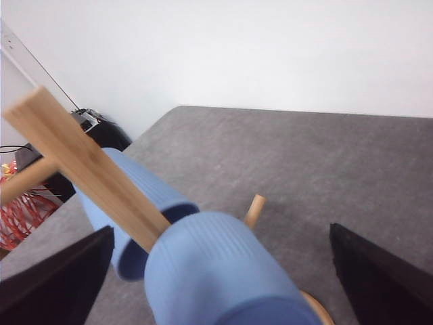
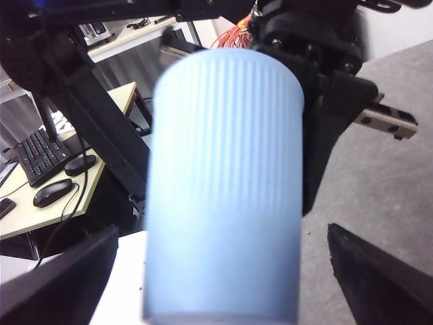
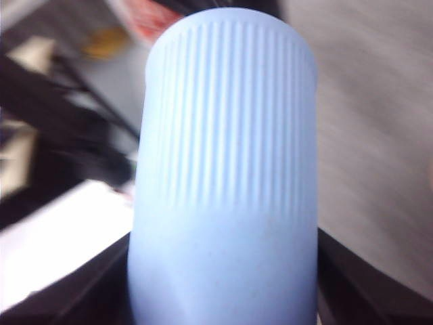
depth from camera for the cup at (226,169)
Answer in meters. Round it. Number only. 0.07
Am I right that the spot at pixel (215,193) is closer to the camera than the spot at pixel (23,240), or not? Yes
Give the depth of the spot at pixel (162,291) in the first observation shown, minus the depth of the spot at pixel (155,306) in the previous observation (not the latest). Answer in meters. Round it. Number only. 0.07
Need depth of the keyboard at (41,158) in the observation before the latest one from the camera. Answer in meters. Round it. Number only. 1.13
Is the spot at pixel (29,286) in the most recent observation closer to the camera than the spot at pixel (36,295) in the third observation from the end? No
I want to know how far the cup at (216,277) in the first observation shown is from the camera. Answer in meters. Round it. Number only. 0.15
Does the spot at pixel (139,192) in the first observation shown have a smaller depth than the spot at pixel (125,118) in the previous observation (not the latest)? Yes
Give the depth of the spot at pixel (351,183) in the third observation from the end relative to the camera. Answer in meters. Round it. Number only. 0.46
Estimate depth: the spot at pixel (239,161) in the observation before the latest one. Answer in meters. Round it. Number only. 0.10
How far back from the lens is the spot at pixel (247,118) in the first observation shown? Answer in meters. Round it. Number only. 0.75
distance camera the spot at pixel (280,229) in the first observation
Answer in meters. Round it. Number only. 0.46
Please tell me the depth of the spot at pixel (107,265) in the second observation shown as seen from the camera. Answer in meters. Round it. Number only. 0.11
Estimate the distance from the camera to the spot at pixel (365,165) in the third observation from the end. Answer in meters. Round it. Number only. 0.47
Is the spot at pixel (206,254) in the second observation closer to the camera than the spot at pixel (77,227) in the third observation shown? Yes
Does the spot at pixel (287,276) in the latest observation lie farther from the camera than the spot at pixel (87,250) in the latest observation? No
